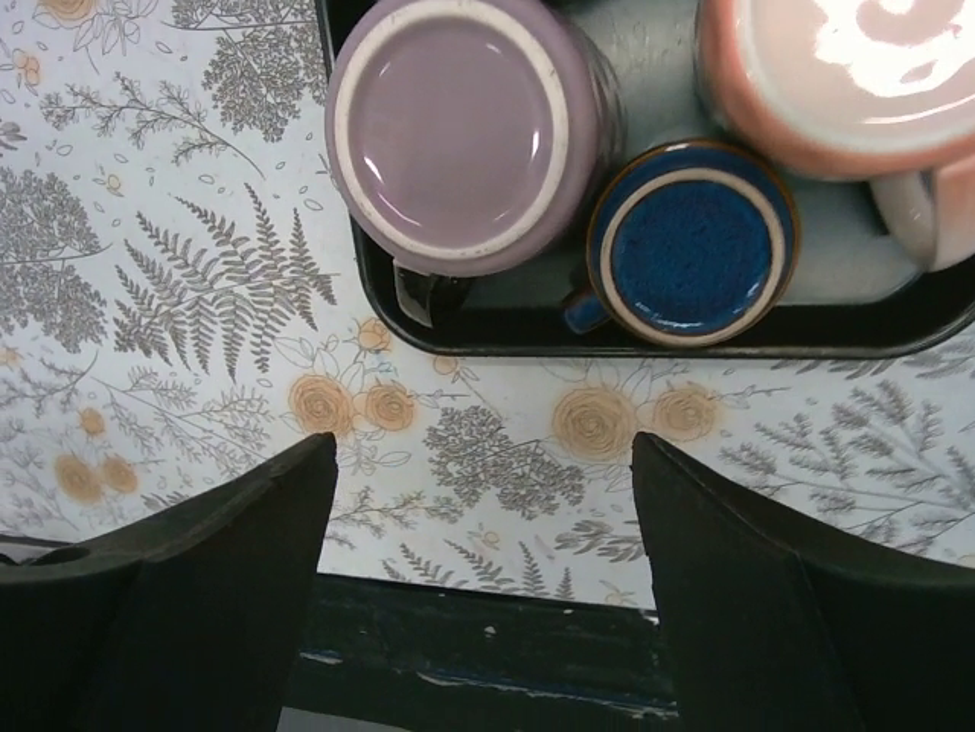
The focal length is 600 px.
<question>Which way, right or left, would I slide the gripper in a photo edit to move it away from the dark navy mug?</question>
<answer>left</answer>
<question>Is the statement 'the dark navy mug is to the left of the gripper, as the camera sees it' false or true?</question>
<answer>false</answer>
